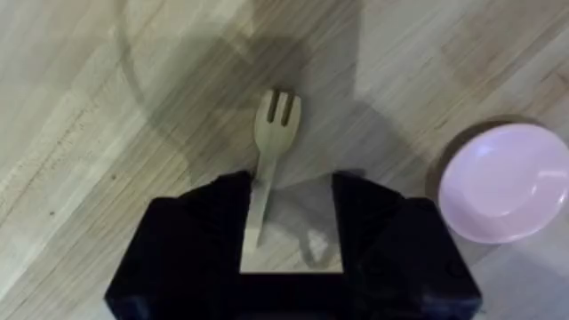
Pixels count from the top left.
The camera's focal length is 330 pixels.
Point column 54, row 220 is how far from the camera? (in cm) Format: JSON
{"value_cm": 22.0}
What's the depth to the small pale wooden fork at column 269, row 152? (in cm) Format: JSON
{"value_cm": 19.6}
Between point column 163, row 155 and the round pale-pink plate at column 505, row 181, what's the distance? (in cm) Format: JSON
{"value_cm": 21.3}
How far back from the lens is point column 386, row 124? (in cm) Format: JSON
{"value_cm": 19.4}
